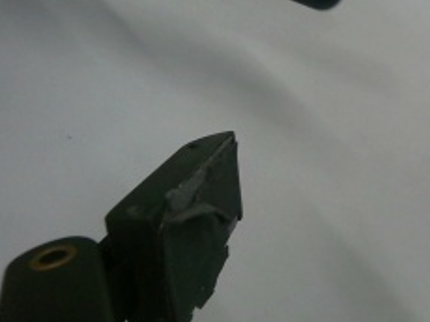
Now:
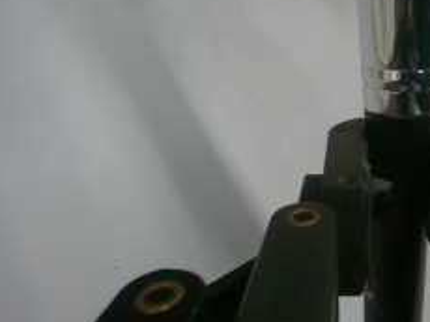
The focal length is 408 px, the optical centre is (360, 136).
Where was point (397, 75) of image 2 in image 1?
moved
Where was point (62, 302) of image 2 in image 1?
[27, 170]
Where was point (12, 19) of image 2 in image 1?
out of view
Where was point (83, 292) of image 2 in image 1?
[45, 161]
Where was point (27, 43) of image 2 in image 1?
out of view
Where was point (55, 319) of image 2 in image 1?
[23, 183]
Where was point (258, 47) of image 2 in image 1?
out of view
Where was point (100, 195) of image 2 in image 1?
[46, 87]
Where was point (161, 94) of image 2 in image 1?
[90, 2]
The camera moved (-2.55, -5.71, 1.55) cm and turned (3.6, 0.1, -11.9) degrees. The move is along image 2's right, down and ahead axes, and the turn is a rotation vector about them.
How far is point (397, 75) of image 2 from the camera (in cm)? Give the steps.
Same point in image 1: it moved, so can't triangulate
Estimated depth ≈ 7.7 cm
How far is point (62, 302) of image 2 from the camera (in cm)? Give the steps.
Same point in image 1: (27, 170)
Lens distortion: small
Without the rotation = (27, 170) rotated by (-3.6, -0.1, 11.9) degrees = (23, 126)
Shift in y = 126 − 302 = -176 px
Pixels from centre = 126 − 136 = -10 px
Depth = (focal length × move down − pixels from centre × move ahead) ÷ shift = (408 × (-5.71) − (-10) × 1.55) ÷ (-176) = (-2329.68 − (-15.5)) ÷ (-176) = -2314.18 ÷ (-176) = 13.1 cm
